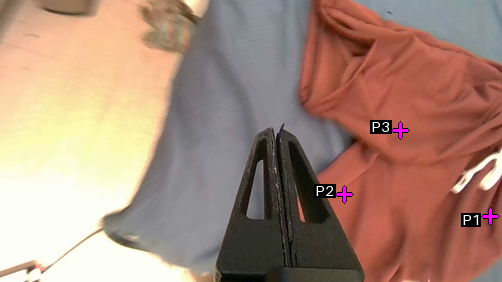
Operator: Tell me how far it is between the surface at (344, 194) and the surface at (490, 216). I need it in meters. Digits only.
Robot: 0.260
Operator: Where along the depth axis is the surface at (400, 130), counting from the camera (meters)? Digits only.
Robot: 0.443
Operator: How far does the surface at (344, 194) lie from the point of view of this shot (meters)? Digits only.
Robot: 0.398
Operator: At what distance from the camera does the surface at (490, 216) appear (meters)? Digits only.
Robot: 0.439
